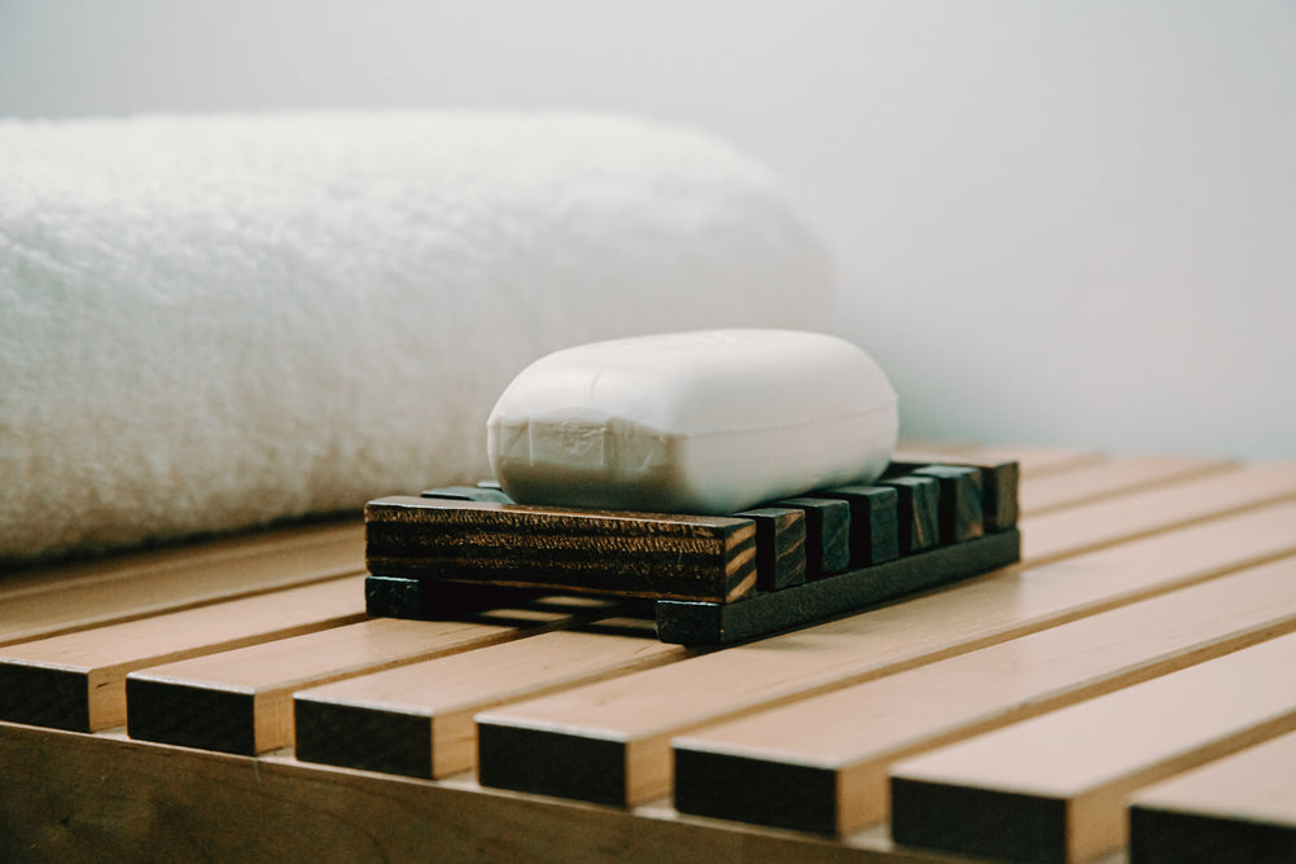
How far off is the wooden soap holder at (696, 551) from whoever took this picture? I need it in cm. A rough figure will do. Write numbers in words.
forty-six centimetres
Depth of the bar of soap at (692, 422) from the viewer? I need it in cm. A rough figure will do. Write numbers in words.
forty-seven centimetres
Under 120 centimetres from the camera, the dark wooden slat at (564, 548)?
yes
